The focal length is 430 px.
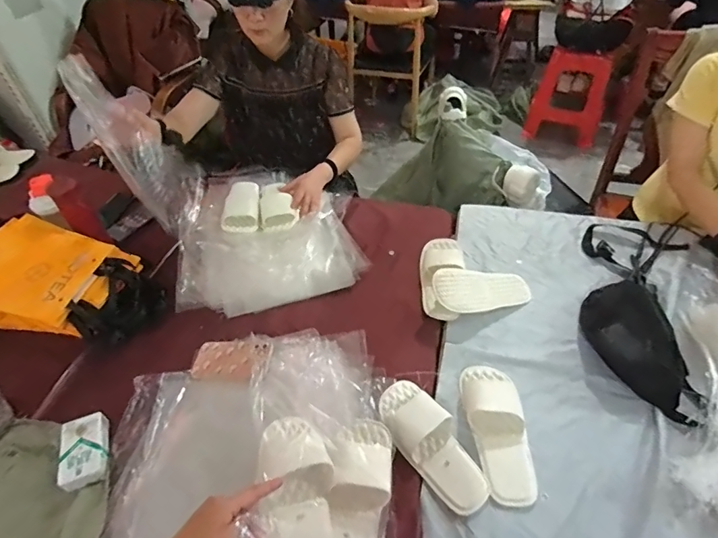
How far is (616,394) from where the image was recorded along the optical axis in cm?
79.9

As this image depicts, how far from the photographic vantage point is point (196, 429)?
75.4 cm

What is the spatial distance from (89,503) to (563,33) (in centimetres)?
241.5

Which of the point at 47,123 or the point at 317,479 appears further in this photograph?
the point at 47,123

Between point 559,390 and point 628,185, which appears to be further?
point 628,185

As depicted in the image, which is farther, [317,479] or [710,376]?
[710,376]

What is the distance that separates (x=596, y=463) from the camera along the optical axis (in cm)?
72.7

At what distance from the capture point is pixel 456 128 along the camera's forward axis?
1.43 metres

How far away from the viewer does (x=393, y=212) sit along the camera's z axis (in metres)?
1.16

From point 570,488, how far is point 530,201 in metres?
0.79

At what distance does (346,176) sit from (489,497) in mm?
974

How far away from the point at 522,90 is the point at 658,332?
193.6 cm

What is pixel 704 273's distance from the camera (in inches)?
34.70

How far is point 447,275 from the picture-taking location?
90.2 cm

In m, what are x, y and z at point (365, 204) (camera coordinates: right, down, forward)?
(0.017, -0.180, 1.170)

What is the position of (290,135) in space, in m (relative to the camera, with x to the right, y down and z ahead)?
(-0.207, -0.405, 1.270)

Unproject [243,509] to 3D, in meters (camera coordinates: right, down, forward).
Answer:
(-0.129, 0.265, 0.490)

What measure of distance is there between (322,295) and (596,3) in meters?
1.85

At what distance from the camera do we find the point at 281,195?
3.654 ft

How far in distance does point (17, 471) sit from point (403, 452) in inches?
25.36

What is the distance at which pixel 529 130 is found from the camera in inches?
91.65

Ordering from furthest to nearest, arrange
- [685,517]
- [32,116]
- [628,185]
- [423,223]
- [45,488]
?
1. [32,116]
2. [628,185]
3. [423,223]
4. [45,488]
5. [685,517]

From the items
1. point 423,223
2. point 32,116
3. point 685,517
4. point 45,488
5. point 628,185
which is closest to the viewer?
point 685,517
